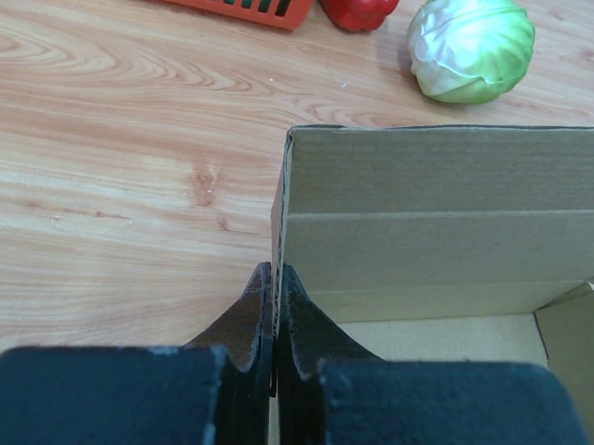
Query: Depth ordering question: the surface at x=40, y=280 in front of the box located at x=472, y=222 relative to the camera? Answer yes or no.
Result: no
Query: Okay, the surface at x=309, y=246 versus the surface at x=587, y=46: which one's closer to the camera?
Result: the surface at x=309, y=246
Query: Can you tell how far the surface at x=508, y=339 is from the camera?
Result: 25.9 centimetres
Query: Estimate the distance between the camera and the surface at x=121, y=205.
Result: 24.6 centimetres
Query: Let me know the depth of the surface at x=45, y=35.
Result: 28.7 centimetres
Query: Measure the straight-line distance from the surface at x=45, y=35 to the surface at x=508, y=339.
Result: 38.7 centimetres
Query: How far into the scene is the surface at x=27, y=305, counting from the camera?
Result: 20.7 centimetres
